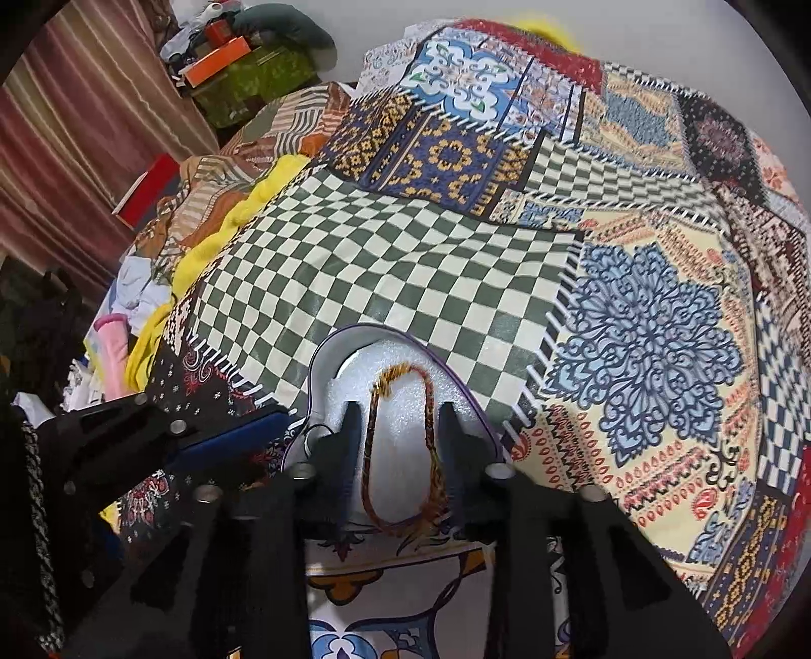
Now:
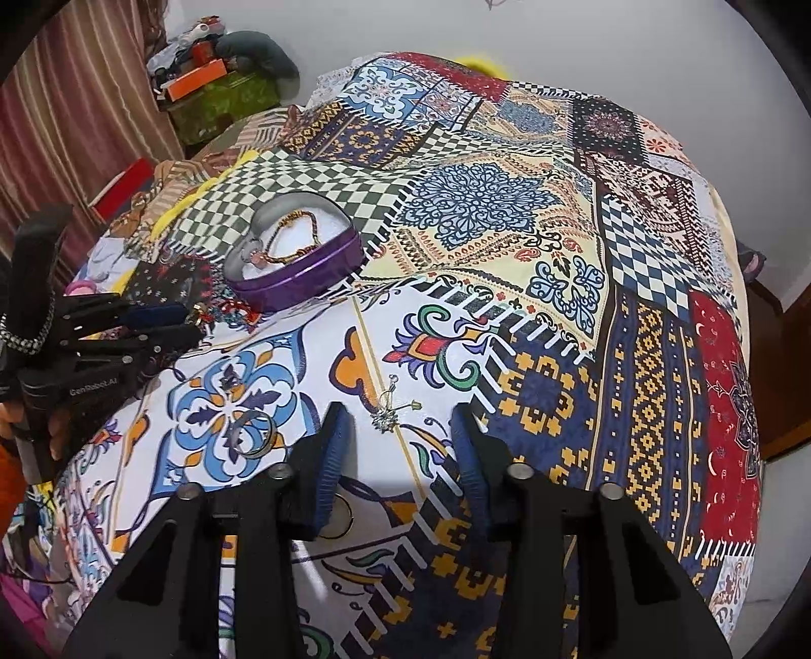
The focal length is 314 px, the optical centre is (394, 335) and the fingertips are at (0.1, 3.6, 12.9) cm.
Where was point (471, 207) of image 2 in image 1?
[645, 360]
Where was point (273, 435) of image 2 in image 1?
out of view
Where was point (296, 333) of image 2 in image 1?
[425, 626]
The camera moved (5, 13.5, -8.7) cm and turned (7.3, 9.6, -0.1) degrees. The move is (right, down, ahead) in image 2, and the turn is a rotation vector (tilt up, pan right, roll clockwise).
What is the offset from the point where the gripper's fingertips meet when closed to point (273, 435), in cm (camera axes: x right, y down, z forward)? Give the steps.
Same point in image 1: out of view, so can't triangulate
Depth ~ 12.3 cm
Right of the camera ~ -5.2 cm
Down from the camera ~ 4.3 cm
From the fingertips = (right, down, depth) - fingertips = (-5.2, 4.3, 12.3) - (0.1, 3.6, 12.9) = (-5.3, 0.7, -0.6) cm
Between the fingers? no
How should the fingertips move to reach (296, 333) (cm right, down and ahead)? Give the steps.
Same point in image 1: (425, 626)
Lens distortion: too large to triangulate
Depth ~ 15.9 cm
Right of the camera = (x - centre x) * depth / focal length = (296 - 394) * 15.9 / 314 = -5.0 cm
Down from the camera = (y - centre y) * depth / focal length = (333 - 335) * 15.9 / 314 = -0.1 cm
From the fingertips = (right, down, depth) - fingertips = (-5.0, -0.1, 15.9) - (0.1, 3.6, 12.9) = (-5.1, -3.7, 3.0) cm
Between the fingers? no
